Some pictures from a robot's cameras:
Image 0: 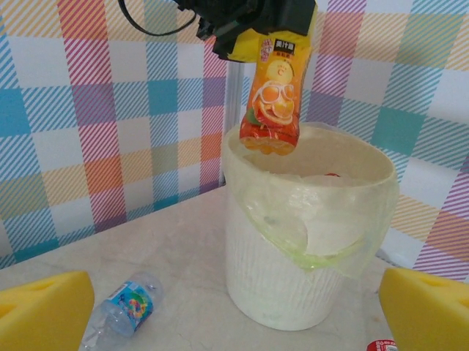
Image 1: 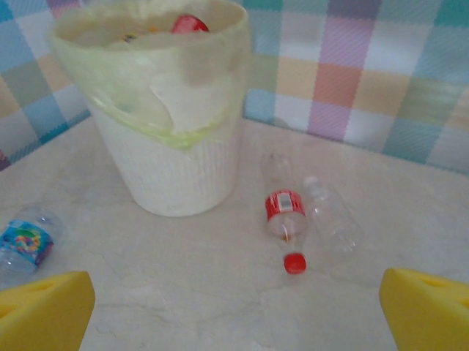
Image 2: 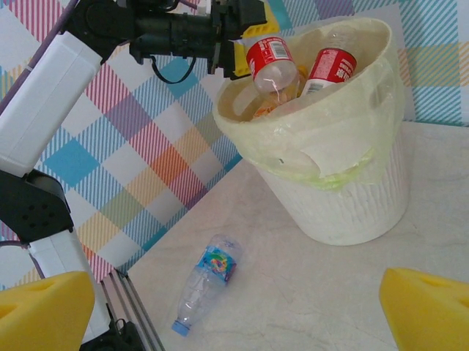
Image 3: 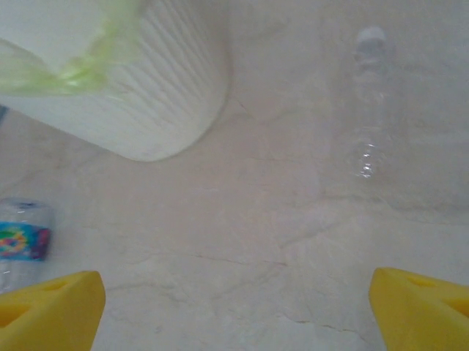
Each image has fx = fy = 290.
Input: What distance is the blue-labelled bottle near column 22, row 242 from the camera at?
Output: I'd estimate 37.4 centimetres.
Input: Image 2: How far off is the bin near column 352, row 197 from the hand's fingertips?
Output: 36.3 centimetres in a straight line.
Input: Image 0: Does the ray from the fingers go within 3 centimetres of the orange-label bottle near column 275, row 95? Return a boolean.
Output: False
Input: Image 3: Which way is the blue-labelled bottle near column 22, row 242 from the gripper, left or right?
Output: That's left.
